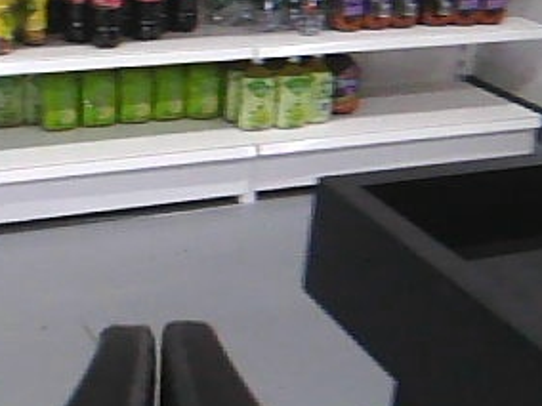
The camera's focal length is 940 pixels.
camera range to the spot at pixel <201, 151>: 7.9 ft
the spot at pixel <186, 296> depth value: 6.7 ft
the spot at pixel <363, 65> to the spot at pixel <201, 151> straight line: 2.5 ft
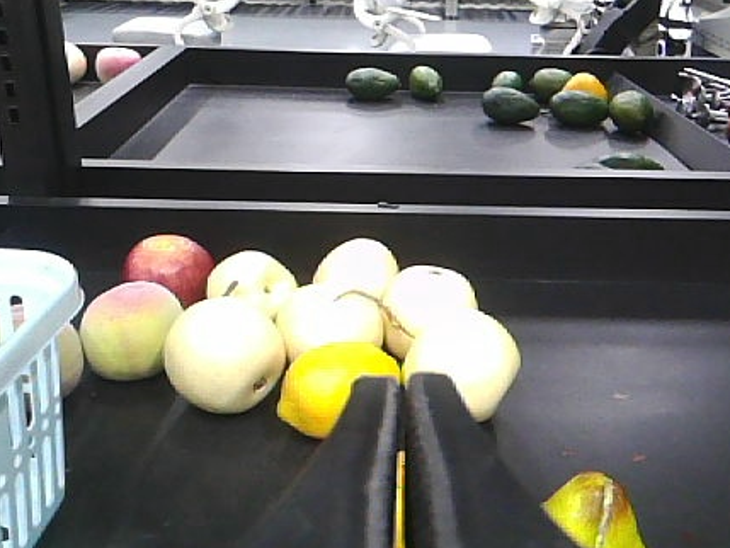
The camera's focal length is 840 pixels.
camera range to the spot at pixel <378, 51>: 5.1 ft
the spot at pixel <538, 181> depth value: 2.9 ft
the spot at pixel <577, 125> to the spot at pixel <278, 85> straight line: 1.9 ft
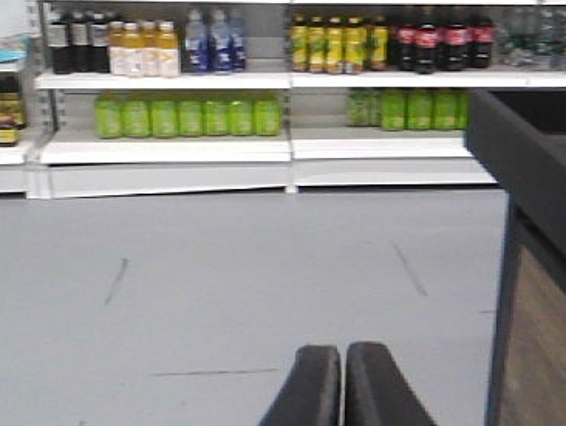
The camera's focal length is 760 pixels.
camera range to the spot at pixel <33, 3>: 9.4 ft
the spot at pixel <5, 140> depth value: 9.3 ft
the spot at pixel <339, 140> to the spot at pixel <5, 140> straight line: 4.0 ft
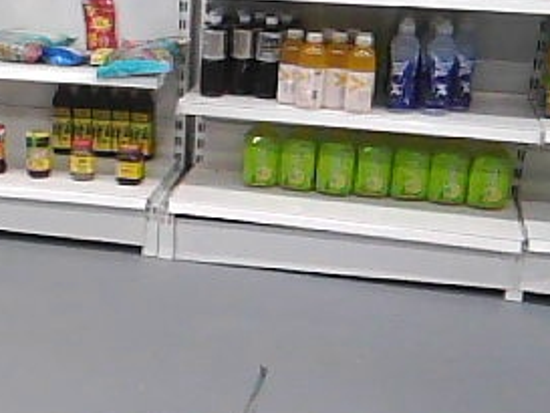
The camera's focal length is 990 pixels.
camera range to the spot at pixel <35, 142>: 8.7 ft
the spot at pixel <105, 228> depth value: 8.5 ft
the spot at pixel <317, 202> to the spot at pixel <142, 178> straight line: 1.6 ft
